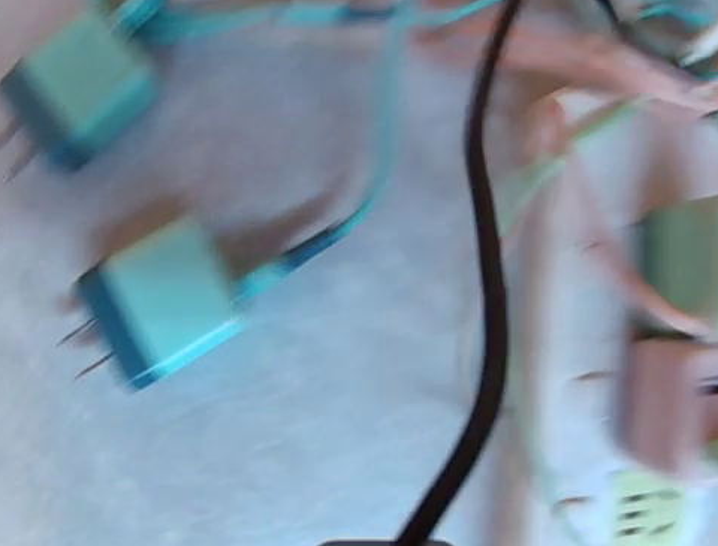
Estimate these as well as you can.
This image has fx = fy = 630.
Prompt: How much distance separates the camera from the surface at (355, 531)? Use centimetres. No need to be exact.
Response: 22 cm.

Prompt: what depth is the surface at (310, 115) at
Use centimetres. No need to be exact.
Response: 22 cm.

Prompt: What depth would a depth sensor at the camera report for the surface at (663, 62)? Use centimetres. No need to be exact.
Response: 22 cm.

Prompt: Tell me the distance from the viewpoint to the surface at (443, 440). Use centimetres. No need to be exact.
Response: 22 cm.

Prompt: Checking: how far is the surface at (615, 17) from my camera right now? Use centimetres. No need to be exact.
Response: 23 cm.

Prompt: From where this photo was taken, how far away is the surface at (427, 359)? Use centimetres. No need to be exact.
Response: 22 cm.

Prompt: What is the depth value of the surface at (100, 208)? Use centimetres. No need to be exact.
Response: 21 cm.

